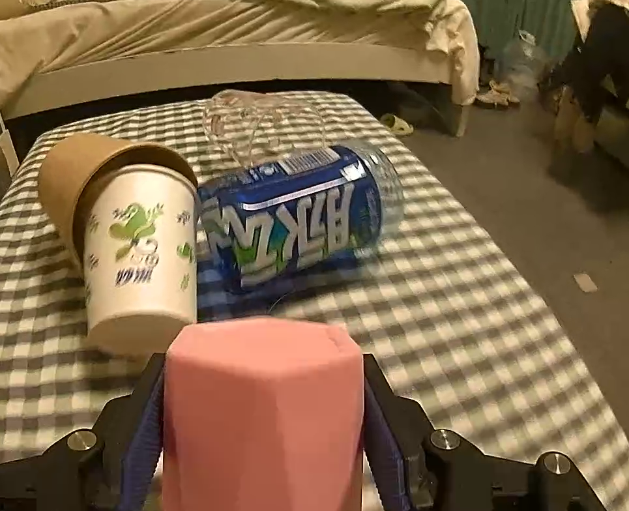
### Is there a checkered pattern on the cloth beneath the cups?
Yes, the cloth has a checkered pattern.

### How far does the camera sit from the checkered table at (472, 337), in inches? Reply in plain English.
The camera is 8.7 in from the checkered table at (472, 337).

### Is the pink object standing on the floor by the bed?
No, the pink object is held between the gripper's jaws.

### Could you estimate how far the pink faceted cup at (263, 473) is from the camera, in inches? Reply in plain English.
That's 3.1 in.

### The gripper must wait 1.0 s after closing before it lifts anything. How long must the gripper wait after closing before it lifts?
It must wait 1.0 s before lifting.

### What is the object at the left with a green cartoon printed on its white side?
A white paper cup

